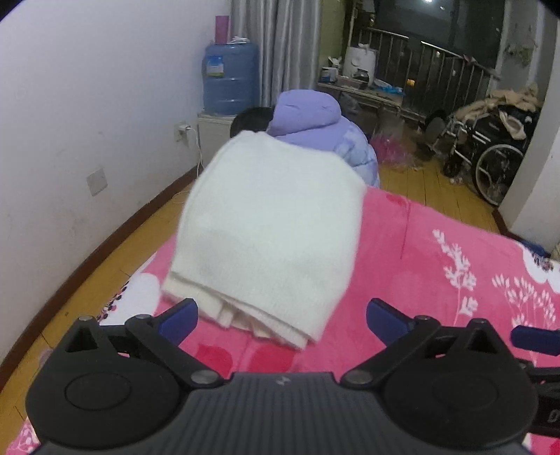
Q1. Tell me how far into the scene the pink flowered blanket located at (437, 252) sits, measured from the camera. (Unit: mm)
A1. About 418 millimetres

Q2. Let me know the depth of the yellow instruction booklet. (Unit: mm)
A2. Not in the image

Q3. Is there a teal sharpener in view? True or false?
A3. False

